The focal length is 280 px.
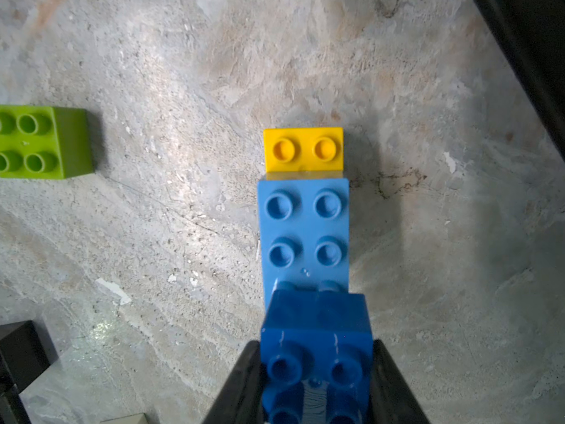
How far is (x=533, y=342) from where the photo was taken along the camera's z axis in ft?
0.55

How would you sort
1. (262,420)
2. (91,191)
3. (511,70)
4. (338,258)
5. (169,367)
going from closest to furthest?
(262,420)
(338,258)
(511,70)
(91,191)
(169,367)

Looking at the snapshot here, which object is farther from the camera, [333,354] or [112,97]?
[112,97]

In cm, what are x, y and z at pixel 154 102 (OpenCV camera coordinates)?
(-6.4, -5.2, 14.7)

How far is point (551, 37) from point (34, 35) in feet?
0.78

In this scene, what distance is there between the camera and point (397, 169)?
0.14m

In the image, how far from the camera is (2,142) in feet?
0.46

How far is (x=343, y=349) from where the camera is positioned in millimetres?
78

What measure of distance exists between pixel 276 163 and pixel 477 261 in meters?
0.13

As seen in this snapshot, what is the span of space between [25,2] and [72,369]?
0.20 meters

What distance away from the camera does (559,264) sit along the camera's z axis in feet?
0.49

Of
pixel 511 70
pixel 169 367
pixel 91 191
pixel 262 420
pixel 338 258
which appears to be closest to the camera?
pixel 262 420

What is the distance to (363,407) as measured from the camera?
69mm

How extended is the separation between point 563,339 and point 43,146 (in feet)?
1.01

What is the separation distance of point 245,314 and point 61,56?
0.16 metres

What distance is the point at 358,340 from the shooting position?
0.08m

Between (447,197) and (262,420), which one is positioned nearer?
(262,420)

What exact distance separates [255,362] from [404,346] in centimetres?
13.5

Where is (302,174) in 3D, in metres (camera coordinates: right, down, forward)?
(0.008, -0.013, 0.104)

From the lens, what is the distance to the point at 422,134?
138 mm

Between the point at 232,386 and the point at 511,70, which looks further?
the point at 511,70

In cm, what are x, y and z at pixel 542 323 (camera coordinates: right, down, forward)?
(16.2, 6.5, 16.2)

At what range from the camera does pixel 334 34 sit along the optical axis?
128 millimetres
